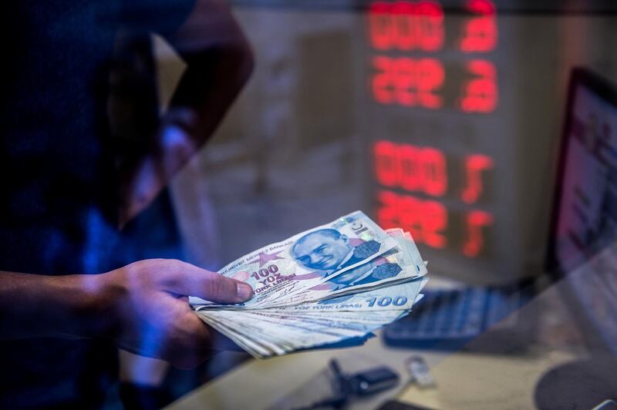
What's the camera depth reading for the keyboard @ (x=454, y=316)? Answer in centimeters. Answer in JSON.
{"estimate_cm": 118.0}
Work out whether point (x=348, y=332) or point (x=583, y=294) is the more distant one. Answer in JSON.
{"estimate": "point (x=583, y=294)"}
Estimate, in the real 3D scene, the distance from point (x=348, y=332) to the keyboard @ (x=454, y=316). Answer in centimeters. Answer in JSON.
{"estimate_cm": 46.5}
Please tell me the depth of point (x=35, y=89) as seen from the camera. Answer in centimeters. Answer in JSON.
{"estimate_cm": 100.9}
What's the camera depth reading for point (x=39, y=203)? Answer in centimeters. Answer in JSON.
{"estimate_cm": 103.2}
